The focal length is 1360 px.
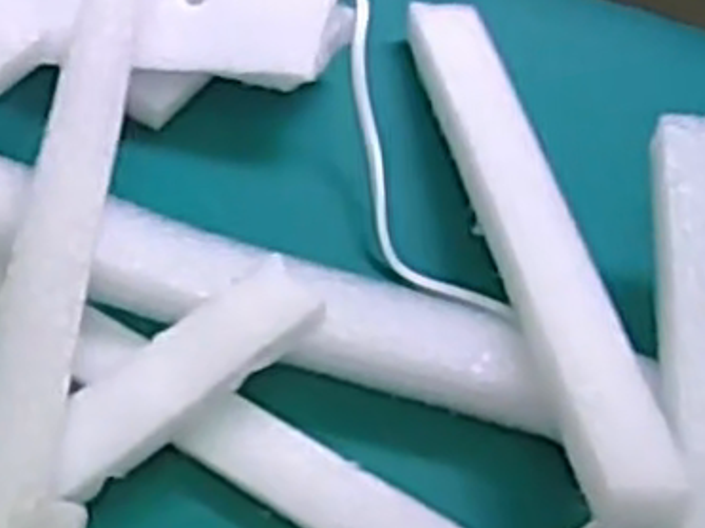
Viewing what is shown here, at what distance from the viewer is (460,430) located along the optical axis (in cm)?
51.0

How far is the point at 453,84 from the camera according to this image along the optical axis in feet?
1.98

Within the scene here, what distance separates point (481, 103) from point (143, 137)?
0.485 feet

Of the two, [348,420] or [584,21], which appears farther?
[584,21]

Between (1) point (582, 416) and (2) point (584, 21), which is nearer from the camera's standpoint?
(1) point (582, 416)

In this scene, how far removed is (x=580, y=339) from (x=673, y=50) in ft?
0.89

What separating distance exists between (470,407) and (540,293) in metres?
0.05

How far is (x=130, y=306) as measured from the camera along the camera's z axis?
497 millimetres

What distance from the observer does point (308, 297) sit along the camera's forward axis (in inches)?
19.17

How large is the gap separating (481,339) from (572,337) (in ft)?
0.13

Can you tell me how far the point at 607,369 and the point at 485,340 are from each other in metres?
0.05

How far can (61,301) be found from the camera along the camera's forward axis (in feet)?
1.50

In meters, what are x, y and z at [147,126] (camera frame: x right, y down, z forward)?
(-0.091, -0.061, 0.598)

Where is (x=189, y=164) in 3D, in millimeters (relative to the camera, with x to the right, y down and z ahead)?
(-72, -44, 595)

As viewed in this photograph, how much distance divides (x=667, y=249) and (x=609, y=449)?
100mm

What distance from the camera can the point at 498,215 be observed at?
1.775 ft

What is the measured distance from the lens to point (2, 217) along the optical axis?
48.8 centimetres

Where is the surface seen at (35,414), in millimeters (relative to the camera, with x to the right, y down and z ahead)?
(-103, 50, 436)

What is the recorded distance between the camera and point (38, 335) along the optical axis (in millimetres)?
448

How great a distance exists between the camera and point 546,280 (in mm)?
508
